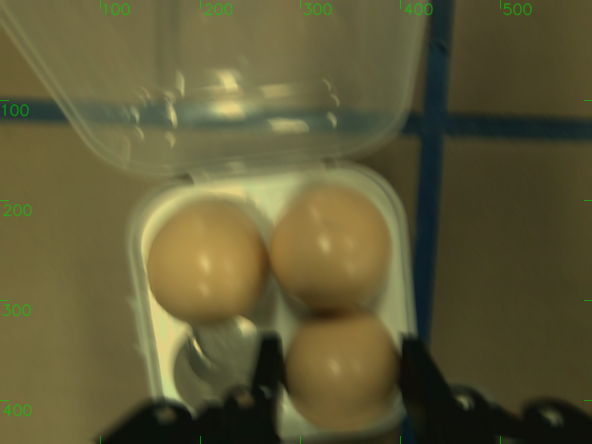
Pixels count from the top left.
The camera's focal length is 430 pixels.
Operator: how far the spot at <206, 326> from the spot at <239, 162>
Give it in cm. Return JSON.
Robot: {"estimate_cm": 6.2}
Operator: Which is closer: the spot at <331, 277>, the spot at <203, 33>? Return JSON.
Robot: {"estimate": "spot at <331, 277>"}
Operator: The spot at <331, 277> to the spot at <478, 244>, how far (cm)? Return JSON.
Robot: {"estimate_cm": 9.1}
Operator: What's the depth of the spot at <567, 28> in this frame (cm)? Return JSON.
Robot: {"estimate_cm": 18.0}
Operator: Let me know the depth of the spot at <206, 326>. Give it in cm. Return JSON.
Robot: {"estimate_cm": 14.0}
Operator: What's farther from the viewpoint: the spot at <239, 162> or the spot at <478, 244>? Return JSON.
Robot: {"estimate": "spot at <478, 244>"}
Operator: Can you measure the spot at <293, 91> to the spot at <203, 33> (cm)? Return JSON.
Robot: {"estimate_cm": 4.4}
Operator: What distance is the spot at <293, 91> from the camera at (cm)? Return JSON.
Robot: {"estimate_cm": 18.1}
